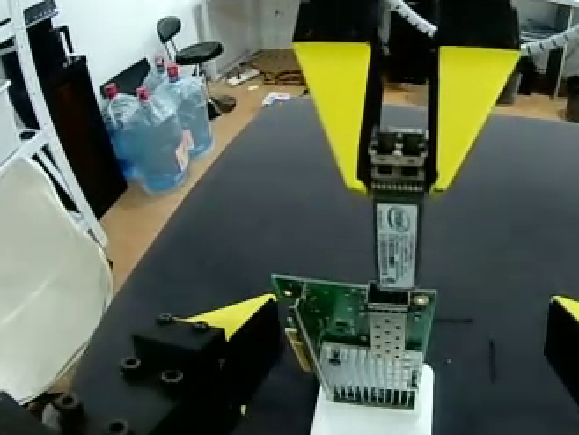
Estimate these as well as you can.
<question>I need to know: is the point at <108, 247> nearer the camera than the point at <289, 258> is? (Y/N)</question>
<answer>N</answer>
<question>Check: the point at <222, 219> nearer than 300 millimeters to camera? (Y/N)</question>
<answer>N</answer>
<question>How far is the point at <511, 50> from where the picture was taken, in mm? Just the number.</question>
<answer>88</answer>
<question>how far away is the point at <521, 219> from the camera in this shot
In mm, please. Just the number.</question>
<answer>331</answer>
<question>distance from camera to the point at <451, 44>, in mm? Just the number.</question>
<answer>95</answer>
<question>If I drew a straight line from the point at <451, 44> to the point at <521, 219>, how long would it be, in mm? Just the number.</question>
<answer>309</answer>
